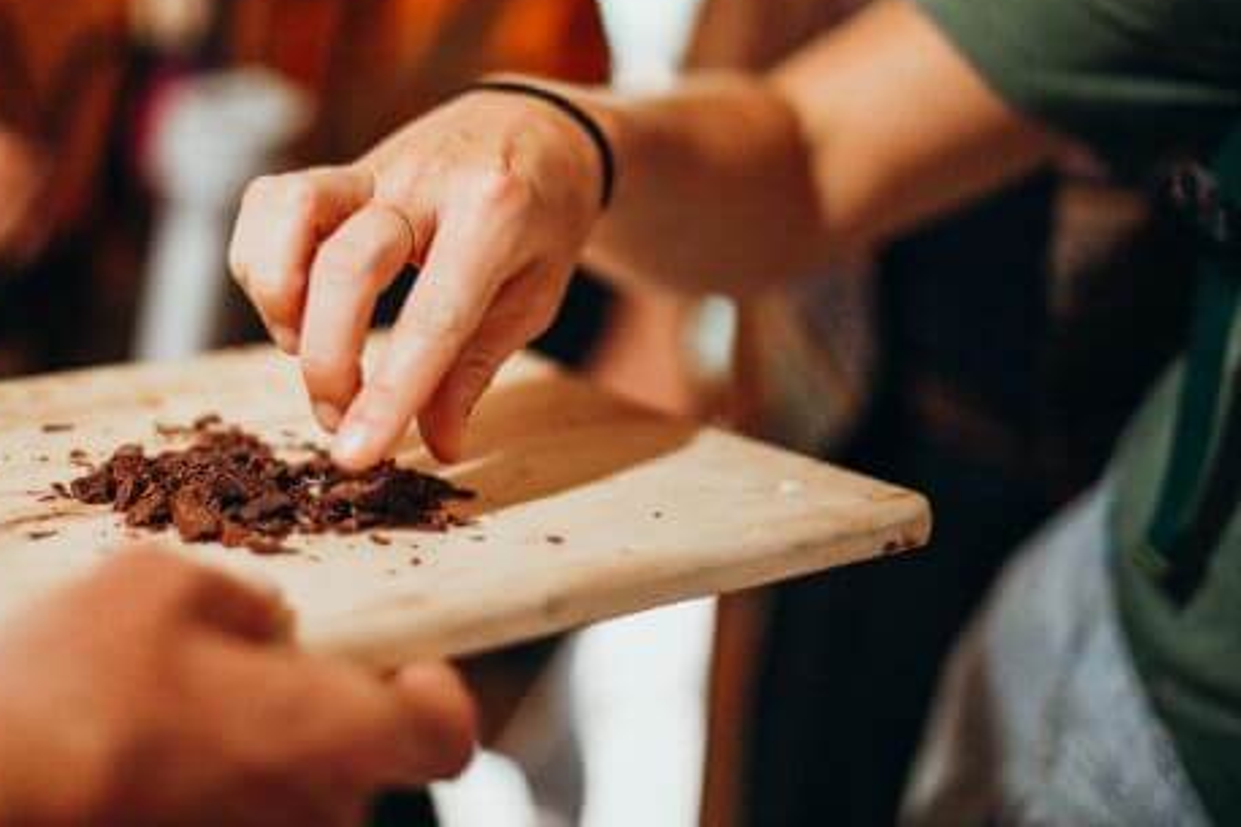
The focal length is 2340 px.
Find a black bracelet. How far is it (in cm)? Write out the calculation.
Location: (570, 112)
Opposite edges: (491, 79), (613, 164)
Apparent span = sqrt((613 - 491)**2 + (164 - 79)**2) = 149 px
True span ~ 4.6 cm
Distance = focal length * true span / apparent span = 2340 * 4.6 / 149 = 72.2 cm
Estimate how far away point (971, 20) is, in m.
0.793
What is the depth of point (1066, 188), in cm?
96.2
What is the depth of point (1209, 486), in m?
0.717
